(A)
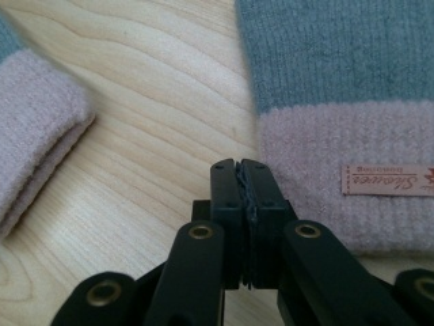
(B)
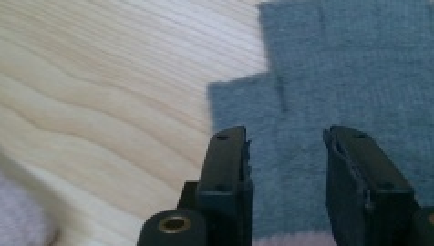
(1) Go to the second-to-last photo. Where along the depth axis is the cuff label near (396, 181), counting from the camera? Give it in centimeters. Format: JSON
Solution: {"value_cm": 10.7}
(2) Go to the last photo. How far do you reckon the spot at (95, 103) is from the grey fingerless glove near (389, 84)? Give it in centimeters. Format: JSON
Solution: {"value_cm": 12.6}
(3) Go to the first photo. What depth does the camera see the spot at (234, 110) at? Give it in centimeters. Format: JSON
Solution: {"value_cm": 12.8}
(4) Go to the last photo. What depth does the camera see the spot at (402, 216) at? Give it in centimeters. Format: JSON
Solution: {"value_cm": 7.0}
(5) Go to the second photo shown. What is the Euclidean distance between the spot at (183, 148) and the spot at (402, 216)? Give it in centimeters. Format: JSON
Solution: {"value_cm": 10.8}
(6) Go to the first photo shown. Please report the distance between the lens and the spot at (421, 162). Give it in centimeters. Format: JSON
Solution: {"value_cm": 10.8}
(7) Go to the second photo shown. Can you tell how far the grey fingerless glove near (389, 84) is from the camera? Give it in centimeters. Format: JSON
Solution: {"value_cm": 15.6}
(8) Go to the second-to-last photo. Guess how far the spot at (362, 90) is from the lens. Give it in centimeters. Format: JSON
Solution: {"value_cm": 11.8}
